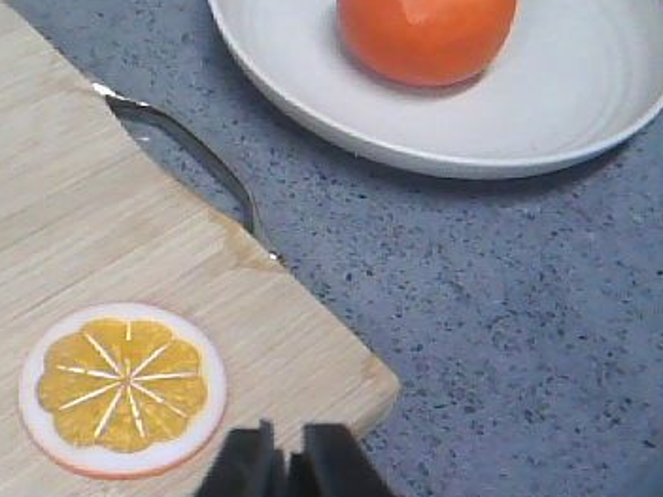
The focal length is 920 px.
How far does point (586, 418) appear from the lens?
0.30 metres

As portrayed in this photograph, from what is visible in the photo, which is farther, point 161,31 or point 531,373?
point 161,31

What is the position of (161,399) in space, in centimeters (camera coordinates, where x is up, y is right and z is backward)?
(-4.3, -4.9, -26.2)

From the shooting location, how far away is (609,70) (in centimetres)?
41.1

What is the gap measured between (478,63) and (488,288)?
99mm

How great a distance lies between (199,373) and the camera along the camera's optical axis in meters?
0.27

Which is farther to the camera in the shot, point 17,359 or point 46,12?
point 46,12

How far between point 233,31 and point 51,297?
0.15 m

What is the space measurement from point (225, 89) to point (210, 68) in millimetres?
14

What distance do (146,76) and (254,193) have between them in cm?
7.5

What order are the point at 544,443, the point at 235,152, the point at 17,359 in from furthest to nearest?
the point at 235,152
the point at 544,443
the point at 17,359

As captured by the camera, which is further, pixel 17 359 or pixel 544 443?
pixel 544 443

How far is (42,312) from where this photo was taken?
27.8 centimetres

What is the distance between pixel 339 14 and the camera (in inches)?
15.07

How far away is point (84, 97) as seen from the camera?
0.34 metres

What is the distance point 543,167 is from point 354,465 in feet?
0.82

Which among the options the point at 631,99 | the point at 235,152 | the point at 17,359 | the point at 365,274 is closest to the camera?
the point at 17,359

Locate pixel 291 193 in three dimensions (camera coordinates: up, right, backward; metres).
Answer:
(0.021, -0.015, -0.347)

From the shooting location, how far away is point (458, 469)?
28.3 centimetres

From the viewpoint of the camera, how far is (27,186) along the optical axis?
0.31 m

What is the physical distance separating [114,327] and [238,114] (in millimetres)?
127

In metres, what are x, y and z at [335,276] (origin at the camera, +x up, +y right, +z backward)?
(-0.010, 0.001, -0.324)

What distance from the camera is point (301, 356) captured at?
282mm
